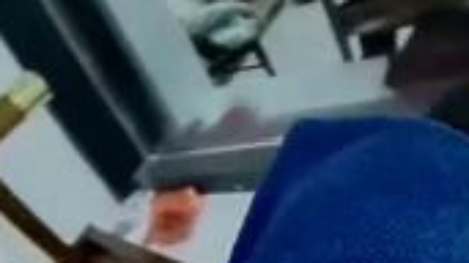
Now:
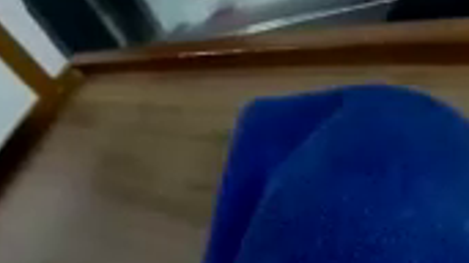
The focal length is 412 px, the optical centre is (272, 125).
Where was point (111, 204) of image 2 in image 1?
out of view
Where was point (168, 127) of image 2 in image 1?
out of view
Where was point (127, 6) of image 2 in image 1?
[143, 102]
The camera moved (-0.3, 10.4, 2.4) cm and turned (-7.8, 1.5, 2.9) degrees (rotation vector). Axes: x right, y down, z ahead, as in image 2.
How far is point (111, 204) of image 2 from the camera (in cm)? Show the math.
Match in image 1: out of view, so can't triangulate
Depth ≈ 19.4 cm
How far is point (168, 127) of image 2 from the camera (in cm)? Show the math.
Match in image 1: out of view, so can't triangulate
Depth ≈ 21.0 cm
